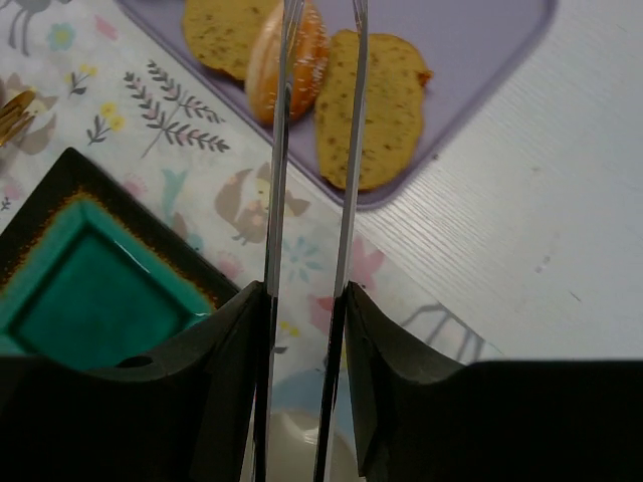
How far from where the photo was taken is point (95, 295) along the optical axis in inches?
12.66

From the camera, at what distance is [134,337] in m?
0.316

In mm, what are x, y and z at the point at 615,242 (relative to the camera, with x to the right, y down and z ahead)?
(211, -3, 279)

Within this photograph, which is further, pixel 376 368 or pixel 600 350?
pixel 600 350

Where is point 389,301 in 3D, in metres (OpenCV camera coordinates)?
(0.051, 0.041, 0.298)

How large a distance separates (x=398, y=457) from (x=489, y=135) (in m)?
0.279

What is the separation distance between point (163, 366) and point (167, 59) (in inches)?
12.74

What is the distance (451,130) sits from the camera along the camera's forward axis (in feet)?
0.954

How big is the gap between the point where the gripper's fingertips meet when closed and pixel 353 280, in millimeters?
156

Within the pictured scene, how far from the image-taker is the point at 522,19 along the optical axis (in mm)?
284

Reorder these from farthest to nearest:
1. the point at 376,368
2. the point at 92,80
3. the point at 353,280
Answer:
the point at 92,80
the point at 353,280
the point at 376,368

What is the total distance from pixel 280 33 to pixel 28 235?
26.0 cm

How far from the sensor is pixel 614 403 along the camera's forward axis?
0.032 meters

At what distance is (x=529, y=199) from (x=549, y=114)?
2.48 inches

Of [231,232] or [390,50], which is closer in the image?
[390,50]

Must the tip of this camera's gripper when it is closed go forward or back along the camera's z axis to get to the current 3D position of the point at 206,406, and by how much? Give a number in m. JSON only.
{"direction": "back", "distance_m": 0.077}

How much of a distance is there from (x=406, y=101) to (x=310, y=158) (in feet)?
0.264

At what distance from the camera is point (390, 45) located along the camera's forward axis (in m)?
0.272

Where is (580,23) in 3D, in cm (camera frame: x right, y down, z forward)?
(18.7, -16.2, 28.2)

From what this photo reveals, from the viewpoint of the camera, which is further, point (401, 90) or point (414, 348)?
point (401, 90)

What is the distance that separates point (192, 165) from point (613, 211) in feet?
1.049

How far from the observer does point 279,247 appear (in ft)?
1.013

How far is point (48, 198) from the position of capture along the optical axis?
0.317 m

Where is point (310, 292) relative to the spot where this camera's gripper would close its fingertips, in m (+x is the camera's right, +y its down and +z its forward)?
(-0.002, 0.019, 0.156)

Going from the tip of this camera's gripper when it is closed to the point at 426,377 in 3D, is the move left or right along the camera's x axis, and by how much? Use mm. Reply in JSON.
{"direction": "right", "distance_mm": 17}

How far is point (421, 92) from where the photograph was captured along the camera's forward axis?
27.0cm

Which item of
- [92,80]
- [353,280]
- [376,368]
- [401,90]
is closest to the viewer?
[376,368]
